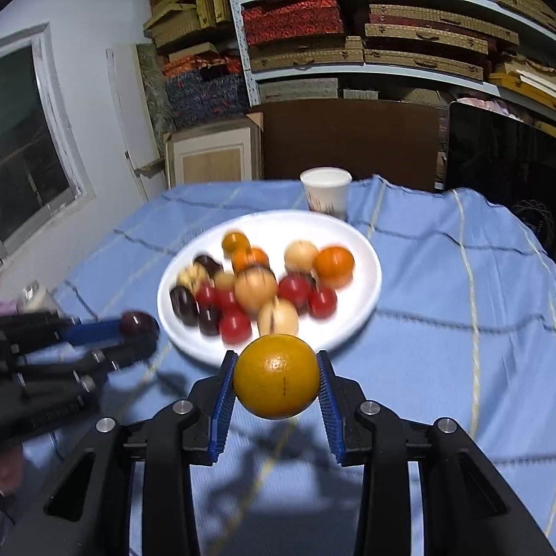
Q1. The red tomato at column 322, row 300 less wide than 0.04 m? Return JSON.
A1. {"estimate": true}

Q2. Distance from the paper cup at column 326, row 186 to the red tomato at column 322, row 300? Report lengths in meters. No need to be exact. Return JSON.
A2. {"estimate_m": 0.17}

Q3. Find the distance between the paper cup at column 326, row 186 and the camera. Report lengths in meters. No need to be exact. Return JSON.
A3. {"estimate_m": 0.33}

